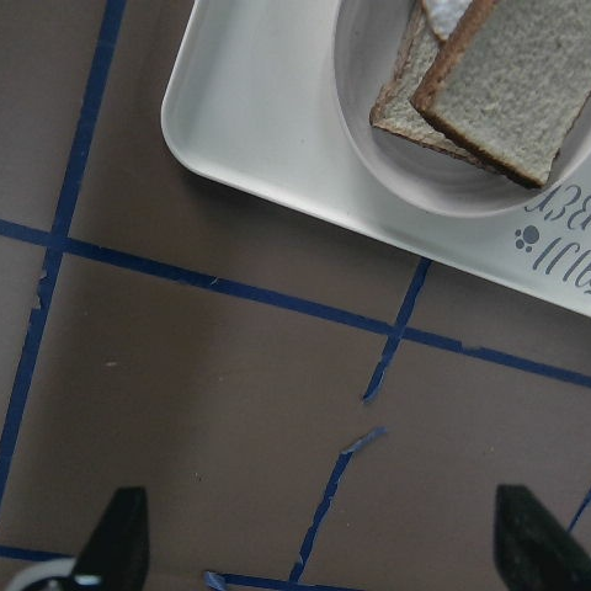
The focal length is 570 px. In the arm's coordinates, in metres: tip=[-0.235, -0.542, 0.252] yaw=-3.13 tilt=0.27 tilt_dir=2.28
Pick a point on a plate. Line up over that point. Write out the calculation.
Plate: at (438, 184)
Going straight down, the gripper lands at: (225, 269)
Gap right in the picture ≈ 0.150 m
Gap up in the picture ≈ 0.057 m
Picture right, in the arm's axes = (cos(yaw), sin(yaw)) = (cos(-3.13), sin(-3.13)) = (-1.000, -0.012)
Picture up, in the arm's axes = (-sin(yaw), cos(yaw)) = (0.012, -1.000)
Move = gap right × picture right + gap up × picture up = 0.150 × (-1.000, -0.012) + 0.057 × (0.012, -1.000) = (-0.149, -0.059) m
New position = tip + move = (-0.235, -0.542) + (-0.149, -0.059) = (-0.384, -0.601) m
Length of the move = √((-0.149)² + (-0.059)²) = 0.160 m
Lined up already (within 0.02 m)? 0.160 ≥ 0.02, so no
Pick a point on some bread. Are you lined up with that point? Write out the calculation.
Bread: at (518, 68)
Going straight down, the gripper lands at: (225, 269)
Gap right in the picture ≈ 0.151 m
Gap up in the picture ≈ 0.127 m
Picture right, in the arm's axes = (cos(yaw), sin(yaw)) = (cos(-3.13), sin(-3.13)) = (-1.000, -0.012)
Picture up, in the arm's axes = (-sin(yaw), cos(yaw)) = (0.012, -1.000)
Move = gap right × picture right + gap up × picture up = 0.151 × (-1.000, -0.012) + 0.127 × (0.012, -1.000) = (-0.149, -0.129) m
New position = tip + move = (-0.235, -0.542) + (-0.149, -0.129) = (-0.384, -0.671) m
Length of the move = √((-0.149)² + (-0.129)²) = 0.197 m
Lined up (within 0.02 m)? 0.197 ≥ 0.02, so no
